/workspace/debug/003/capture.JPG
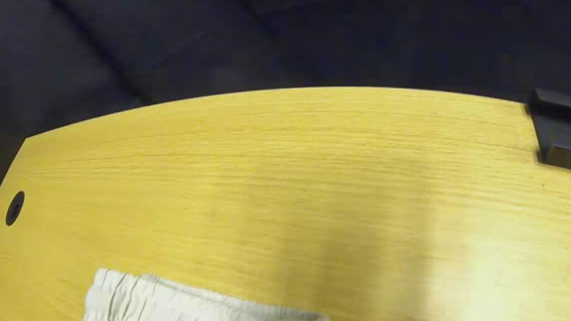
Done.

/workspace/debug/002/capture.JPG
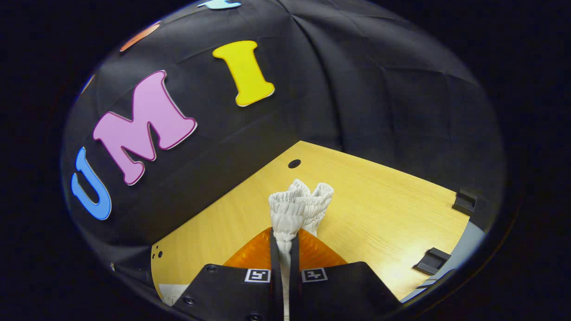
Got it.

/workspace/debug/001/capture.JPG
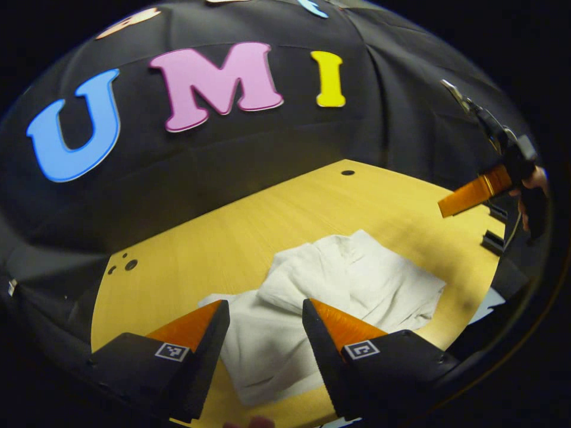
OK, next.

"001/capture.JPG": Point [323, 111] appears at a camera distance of 24.0 inches.
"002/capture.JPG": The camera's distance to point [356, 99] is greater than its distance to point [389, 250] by 15.9 inches.
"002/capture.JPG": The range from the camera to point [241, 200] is 20.9 inches.
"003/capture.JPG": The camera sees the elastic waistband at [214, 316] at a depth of 5.5 inches.
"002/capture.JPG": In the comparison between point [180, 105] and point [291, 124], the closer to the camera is point [180, 105].
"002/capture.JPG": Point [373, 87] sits 19.2 inches from the camera.
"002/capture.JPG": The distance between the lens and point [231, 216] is 18.6 inches.
